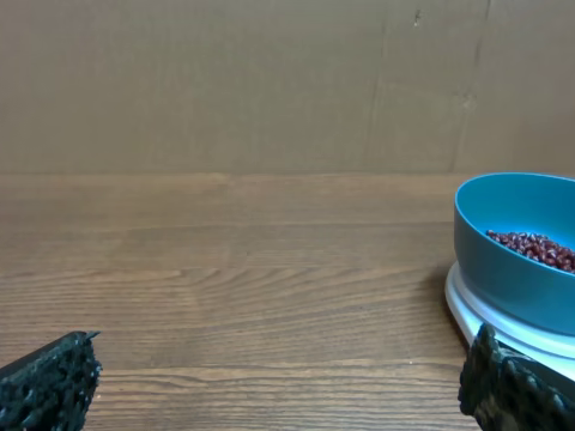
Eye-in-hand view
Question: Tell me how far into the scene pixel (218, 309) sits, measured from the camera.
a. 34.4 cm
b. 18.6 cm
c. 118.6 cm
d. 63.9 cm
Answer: a

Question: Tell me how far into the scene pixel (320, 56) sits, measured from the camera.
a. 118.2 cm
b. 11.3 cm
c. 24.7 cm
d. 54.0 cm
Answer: d

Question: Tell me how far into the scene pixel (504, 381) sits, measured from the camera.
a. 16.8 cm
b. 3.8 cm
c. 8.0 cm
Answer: c

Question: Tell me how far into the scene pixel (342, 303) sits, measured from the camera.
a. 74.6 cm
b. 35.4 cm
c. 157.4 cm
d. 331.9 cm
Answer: b

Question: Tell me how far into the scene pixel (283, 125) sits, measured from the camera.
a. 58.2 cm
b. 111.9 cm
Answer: a

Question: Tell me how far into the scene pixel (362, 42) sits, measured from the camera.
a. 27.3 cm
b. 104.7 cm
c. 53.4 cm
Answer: c

